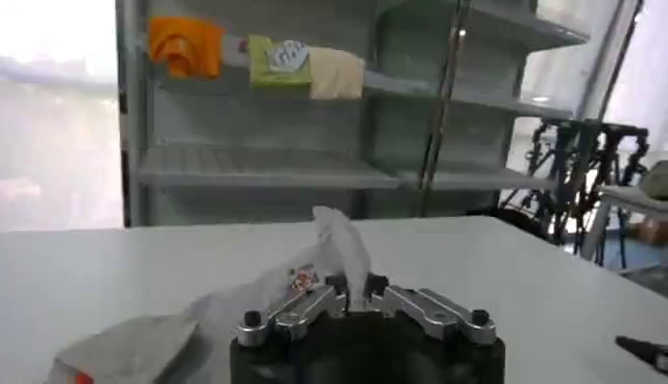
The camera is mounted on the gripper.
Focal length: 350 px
- Tell me the distance from the viewpoint to pixel (471, 101). Give it in feet.
- 4.6 feet
- how far apart pixel (279, 160) and pixel (251, 206)
Give it in feet.
- 0.9 feet
- how far behind pixel (243, 47), depth-wise, is pixel (279, 160) in feet?
- 0.9 feet
- Need depth of pixel (154, 222) from the camera. Give it in feet.
- 4.5 feet
- Guess how far pixel (251, 206) is from the lens. Give it in feet.
- 4.9 feet
- Let me know the depth of pixel (460, 176). Give it in feet.
- 5.2 feet
- I want to know how far pixel (273, 119) is from pixel (154, 222). Give it in feet.
- 2.1 feet
- Need depth of pixel (273, 119) from the camera. Give it in feet.
- 4.8 feet
